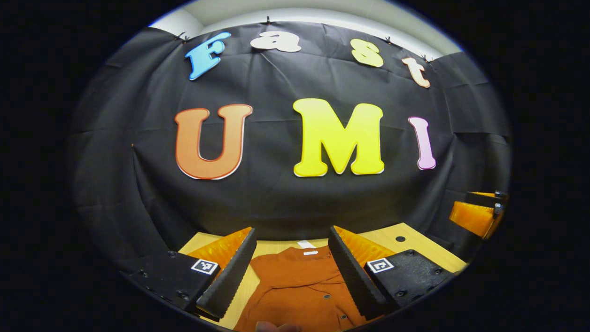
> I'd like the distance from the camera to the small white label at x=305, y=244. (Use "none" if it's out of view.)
52.8 cm
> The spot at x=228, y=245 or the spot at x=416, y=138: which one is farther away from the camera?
the spot at x=416, y=138
